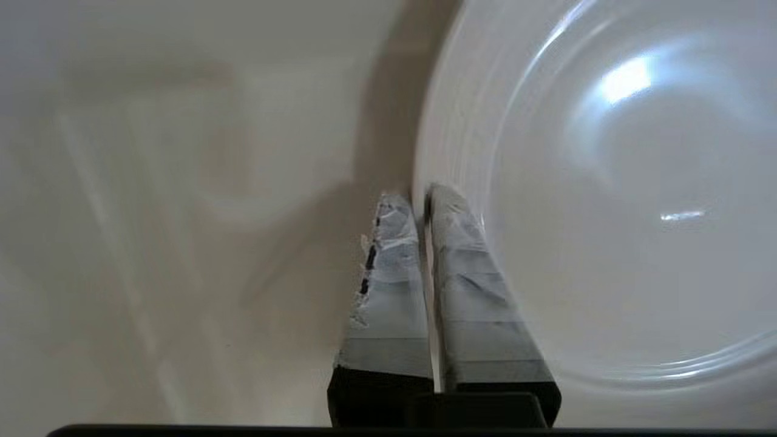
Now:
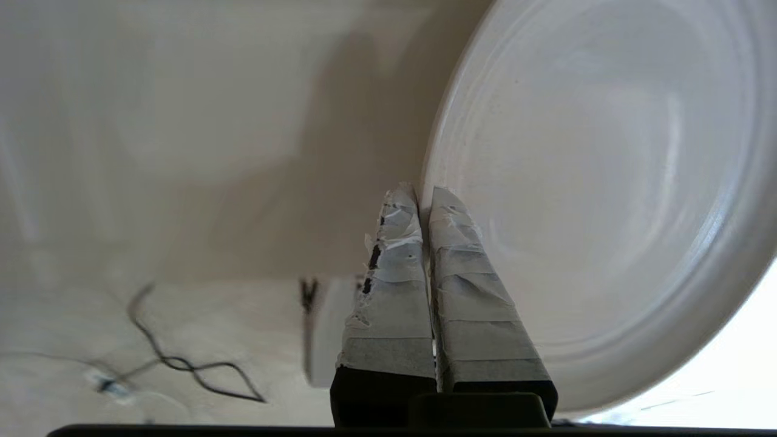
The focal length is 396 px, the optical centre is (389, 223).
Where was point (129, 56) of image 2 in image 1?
[122, 267]
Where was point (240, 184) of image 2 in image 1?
[244, 360]
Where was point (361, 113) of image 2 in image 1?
[350, 280]
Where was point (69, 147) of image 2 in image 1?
[88, 349]
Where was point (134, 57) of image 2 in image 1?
[126, 267]
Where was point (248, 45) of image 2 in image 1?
[225, 238]
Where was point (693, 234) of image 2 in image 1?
out of view
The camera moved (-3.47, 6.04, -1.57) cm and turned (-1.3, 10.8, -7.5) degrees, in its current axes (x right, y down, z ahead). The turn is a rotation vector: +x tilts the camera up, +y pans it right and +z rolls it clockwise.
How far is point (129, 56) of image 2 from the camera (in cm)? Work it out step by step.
Match in image 1: (122, 267)
Lens distortion: small
Corrected for the turn = (122, 267) rotated by (1.3, -10.8, 7.5) degrees = (-7, 218)
Parallax in y = 218 - 56 = 162 px
Pixels from centre = 218 - 223 = -5 px
Depth = (focal length * move down - pixels from centre * move ahead) / parallax = (396 * 6.04 - (-5) * (-1.57)) / 162 = (2391.84 - 7.85) / 162 = 2383.99 / 162 = 14.7 cm
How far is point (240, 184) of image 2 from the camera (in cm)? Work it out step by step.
Match in image 1: (244, 360)
Lens distortion: small
Corrected for the turn = (244, 360) rotated by (1.3, -10.8, 7.5) degrees = (135, 336)
Parallax in y = 336 - 184 = 152 px
Pixels from centre = 336 - 223 = 113 px
Depth = (focal length * move down - pixels from centre * move ahead) / parallax = (396 * 6.04 - 113 * (-1.57)) / 152 = (2391.84 - (-177.41)) / 152 = 2569.25 / 152 = 16.9 cm
